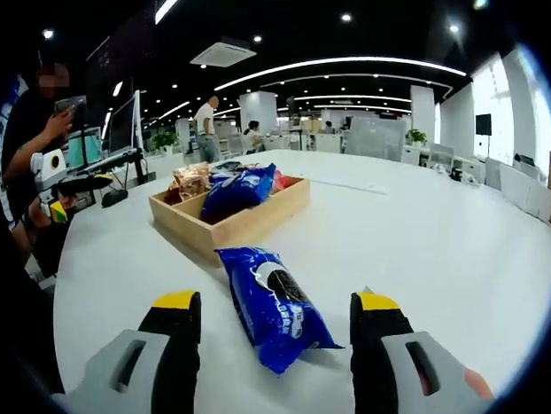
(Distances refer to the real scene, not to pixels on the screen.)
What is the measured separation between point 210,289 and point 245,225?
0.081 meters

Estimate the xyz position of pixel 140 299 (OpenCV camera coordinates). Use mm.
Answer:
(-132, 89, 130)

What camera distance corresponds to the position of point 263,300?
0.097 m

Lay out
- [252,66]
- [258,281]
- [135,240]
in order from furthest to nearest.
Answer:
1. [252,66]
2. [135,240]
3. [258,281]

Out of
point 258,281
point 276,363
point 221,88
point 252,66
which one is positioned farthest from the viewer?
point 221,88

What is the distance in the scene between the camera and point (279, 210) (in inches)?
10.08

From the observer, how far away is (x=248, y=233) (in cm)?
21.1

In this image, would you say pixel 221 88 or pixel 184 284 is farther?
pixel 221 88

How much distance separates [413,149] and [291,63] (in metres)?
3.180

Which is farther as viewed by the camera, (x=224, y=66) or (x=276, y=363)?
(x=224, y=66)

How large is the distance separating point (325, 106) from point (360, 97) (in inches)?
51.93

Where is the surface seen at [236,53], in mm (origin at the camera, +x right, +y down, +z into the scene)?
(-702, -2736, 2438)

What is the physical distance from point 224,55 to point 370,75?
3711mm

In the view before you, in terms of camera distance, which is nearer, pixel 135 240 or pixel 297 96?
pixel 135 240

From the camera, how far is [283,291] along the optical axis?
102mm

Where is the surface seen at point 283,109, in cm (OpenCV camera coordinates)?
(23.0, -301.4, 521.6)

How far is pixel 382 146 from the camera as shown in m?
1.063

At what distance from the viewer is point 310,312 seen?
9.0cm

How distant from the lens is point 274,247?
0.213 meters

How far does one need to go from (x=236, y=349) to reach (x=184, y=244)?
0.165 meters

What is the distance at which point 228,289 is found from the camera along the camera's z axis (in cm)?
15.4

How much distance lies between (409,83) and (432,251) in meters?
6.364

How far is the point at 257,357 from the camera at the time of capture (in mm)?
93
